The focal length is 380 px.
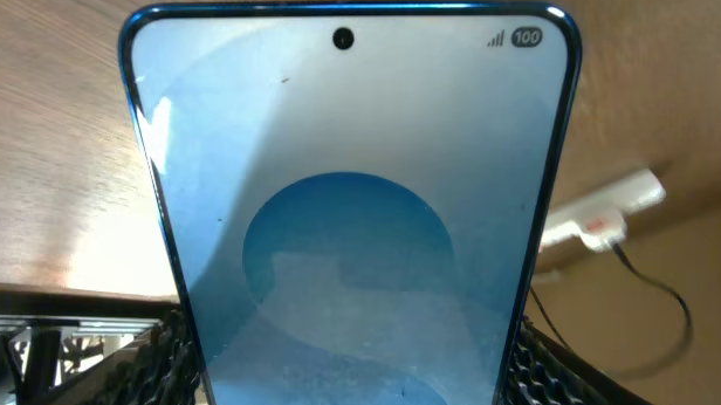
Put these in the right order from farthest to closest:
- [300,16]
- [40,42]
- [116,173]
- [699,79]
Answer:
[699,79]
[116,173]
[40,42]
[300,16]

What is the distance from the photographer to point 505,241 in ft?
0.251

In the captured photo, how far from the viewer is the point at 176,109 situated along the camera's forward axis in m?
0.067

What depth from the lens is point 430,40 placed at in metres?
0.061

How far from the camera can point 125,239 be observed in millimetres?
312

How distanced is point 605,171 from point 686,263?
1.615 ft

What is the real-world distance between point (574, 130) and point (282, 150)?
1.110 feet

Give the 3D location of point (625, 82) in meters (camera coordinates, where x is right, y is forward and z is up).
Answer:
(0.205, 0.292, 0.093)

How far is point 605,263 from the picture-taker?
0.810m

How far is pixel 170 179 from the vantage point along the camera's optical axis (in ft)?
0.243

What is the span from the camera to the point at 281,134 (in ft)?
0.227

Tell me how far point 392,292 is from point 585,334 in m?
0.876

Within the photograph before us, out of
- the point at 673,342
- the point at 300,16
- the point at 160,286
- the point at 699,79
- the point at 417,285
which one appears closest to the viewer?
the point at 300,16

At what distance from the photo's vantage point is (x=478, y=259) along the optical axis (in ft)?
0.256

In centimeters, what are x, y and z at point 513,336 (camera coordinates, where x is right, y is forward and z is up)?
(3.5, 8.6, -3.0)

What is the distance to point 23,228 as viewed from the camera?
268mm

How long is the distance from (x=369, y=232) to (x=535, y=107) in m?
0.038

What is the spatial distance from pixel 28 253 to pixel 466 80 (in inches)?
14.50

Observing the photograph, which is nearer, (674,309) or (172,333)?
(172,333)

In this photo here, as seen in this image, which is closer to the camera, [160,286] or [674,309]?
[160,286]

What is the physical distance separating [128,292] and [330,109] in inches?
16.79

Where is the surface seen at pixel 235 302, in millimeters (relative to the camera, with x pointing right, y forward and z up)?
(-28, 85, -23)

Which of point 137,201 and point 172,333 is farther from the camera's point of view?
point 137,201
